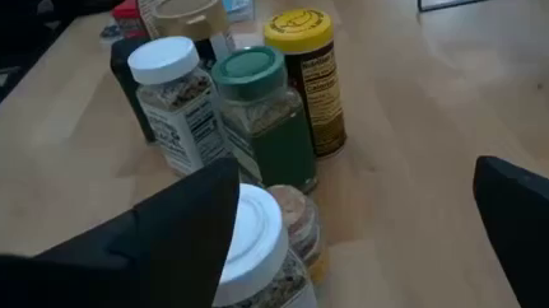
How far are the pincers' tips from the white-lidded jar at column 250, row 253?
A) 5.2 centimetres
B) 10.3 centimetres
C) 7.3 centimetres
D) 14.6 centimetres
A) 5.2 centimetres
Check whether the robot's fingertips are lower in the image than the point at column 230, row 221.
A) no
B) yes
A) no
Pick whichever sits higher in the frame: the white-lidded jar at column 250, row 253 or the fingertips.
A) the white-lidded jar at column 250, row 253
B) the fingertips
B) the fingertips
